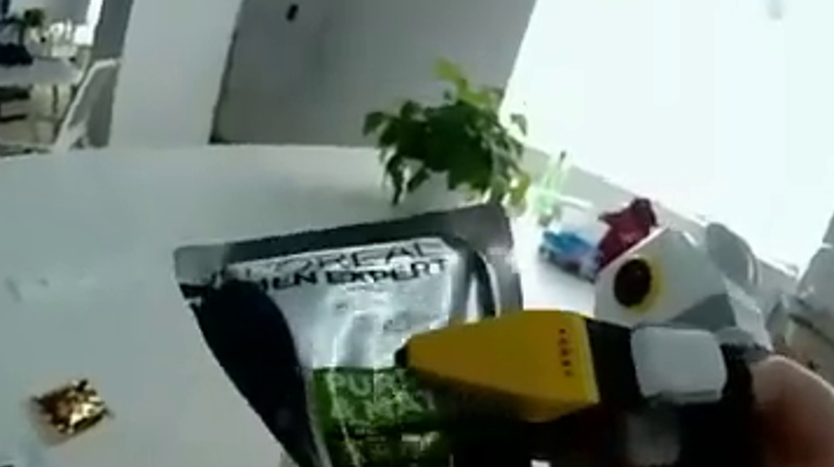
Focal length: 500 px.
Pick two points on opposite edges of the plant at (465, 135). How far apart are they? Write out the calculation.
Actual span ~ 37.2 cm
Opposite edges: (364, 125), (525, 142)
Apparent span = sqrt((525 - 364)**2 + (142 - 125)**2) = 162 px
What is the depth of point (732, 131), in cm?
195.3
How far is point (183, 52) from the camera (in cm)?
247.8
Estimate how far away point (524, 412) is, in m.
0.125
